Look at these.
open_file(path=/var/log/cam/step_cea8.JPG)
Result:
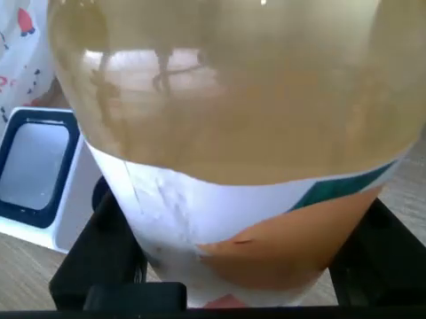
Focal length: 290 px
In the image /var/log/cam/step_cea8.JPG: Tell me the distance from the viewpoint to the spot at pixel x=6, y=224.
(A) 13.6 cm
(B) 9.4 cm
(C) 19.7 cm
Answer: (C) 19.7 cm
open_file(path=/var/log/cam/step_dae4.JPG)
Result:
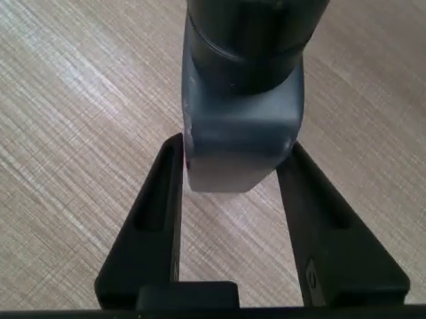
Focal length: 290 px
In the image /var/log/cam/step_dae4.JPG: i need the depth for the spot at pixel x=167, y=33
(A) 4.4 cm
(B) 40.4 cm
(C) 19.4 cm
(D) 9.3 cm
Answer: (C) 19.4 cm
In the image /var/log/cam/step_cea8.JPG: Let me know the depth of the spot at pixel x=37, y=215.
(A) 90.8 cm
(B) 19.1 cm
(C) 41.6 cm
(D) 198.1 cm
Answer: (B) 19.1 cm
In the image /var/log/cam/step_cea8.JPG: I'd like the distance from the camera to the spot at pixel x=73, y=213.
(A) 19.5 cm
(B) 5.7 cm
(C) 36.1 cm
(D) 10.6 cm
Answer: (A) 19.5 cm
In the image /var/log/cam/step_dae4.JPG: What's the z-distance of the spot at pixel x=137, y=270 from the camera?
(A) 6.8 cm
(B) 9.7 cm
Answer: (A) 6.8 cm
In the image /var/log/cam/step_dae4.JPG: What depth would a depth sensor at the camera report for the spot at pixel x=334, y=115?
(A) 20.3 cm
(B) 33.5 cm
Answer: (A) 20.3 cm
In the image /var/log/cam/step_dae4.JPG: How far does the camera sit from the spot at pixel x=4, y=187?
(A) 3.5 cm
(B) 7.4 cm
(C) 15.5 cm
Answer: (C) 15.5 cm
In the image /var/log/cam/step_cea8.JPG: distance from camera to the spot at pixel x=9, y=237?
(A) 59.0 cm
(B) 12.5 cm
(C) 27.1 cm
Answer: (C) 27.1 cm
